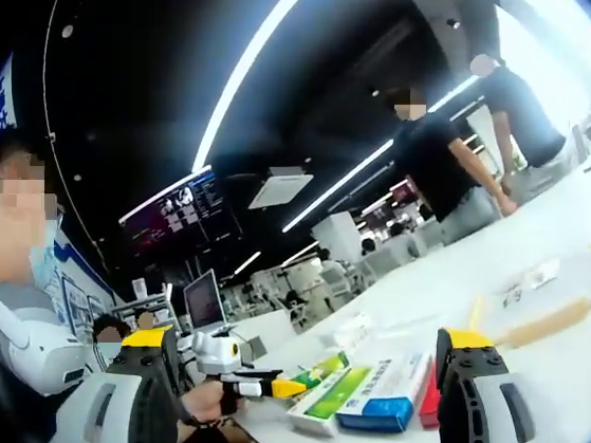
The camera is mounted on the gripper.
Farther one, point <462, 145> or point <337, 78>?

point <337, 78>

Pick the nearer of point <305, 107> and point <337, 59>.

point <337, 59>

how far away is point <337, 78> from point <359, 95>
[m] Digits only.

0.53

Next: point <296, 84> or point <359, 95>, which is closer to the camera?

point <296, 84>

